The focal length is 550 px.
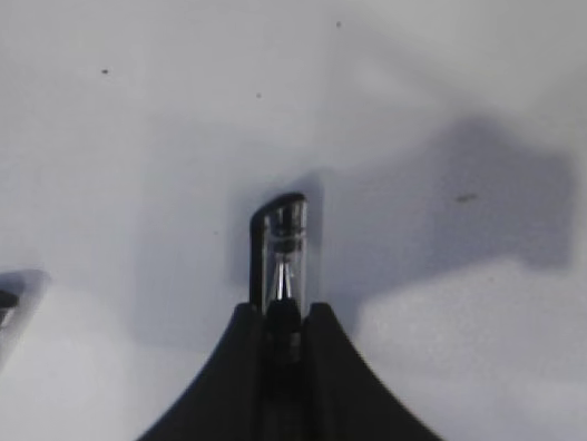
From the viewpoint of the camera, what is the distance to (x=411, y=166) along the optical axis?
0.388 ft

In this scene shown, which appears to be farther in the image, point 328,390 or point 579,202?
point 579,202

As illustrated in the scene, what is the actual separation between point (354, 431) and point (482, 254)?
0.06m

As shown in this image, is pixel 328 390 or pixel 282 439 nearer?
pixel 328 390

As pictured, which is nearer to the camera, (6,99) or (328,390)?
(328,390)

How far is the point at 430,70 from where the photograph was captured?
0.373ft

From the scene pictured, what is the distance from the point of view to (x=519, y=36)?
0.366ft

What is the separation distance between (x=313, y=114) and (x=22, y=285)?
0.256 ft

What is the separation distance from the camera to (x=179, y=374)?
0.13m

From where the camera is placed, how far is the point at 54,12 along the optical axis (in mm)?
113

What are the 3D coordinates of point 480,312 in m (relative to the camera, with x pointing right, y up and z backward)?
(0.042, -0.021, -0.126)

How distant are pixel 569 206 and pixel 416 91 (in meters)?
0.04

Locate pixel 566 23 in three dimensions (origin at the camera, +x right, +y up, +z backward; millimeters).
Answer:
(55, 40, -111)

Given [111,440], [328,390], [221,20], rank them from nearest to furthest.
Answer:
[328,390]
[221,20]
[111,440]

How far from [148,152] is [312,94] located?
0.04 meters

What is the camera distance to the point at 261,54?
0.11 meters

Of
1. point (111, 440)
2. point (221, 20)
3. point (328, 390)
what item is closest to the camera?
point (328, 390)

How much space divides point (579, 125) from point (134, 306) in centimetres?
10.6

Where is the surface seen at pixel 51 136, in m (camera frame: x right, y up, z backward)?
(-0.053, 0.018, -0.119)

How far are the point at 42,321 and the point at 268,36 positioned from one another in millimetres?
84

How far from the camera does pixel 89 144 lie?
0.12m

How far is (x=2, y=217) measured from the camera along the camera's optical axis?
0.12 m

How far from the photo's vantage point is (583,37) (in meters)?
0.11
